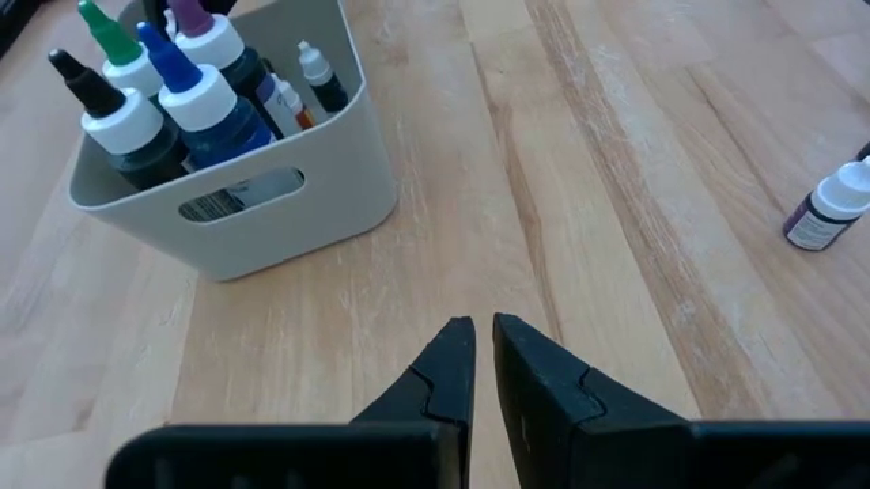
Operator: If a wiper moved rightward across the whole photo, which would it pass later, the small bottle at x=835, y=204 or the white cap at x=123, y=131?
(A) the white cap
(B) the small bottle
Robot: (B) the small bottle
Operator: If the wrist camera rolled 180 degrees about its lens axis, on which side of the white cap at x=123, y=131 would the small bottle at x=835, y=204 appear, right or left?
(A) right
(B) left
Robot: (B) left
